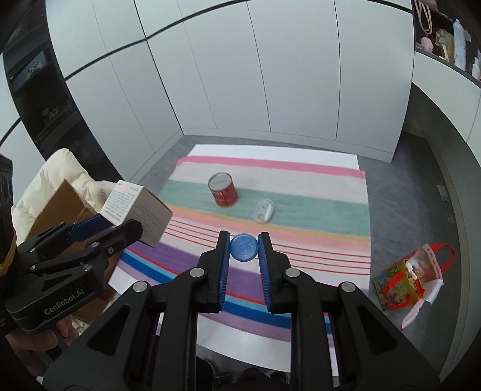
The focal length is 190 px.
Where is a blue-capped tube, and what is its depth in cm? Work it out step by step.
Location: (243, 248)
Edge pixels: (244, 233), (244, 262)
Size in pixels = 262 - 233 = 29 px
Physical size ≈ 1.9 cm
Distance = focal length * physical size / size in pixels = 190 * 1.9 / 29 = 12.4 cm
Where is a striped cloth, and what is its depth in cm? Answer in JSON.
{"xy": [301, 210], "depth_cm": 38.8}
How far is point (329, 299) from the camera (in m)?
0.060
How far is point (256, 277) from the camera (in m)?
0.313
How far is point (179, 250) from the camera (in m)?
0.380
